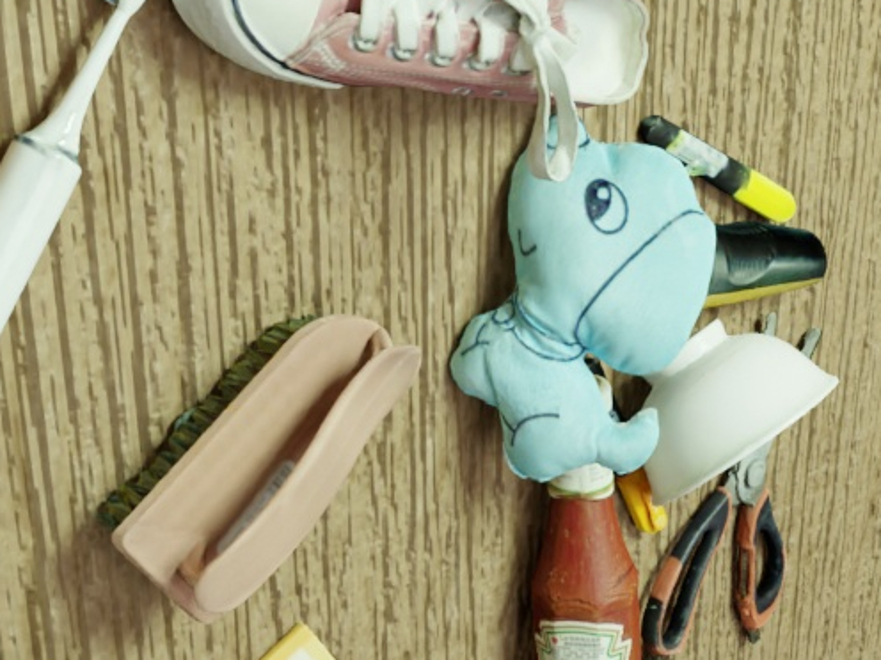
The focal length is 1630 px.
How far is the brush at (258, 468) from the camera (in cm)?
68.2
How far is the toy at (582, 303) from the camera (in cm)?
76.7
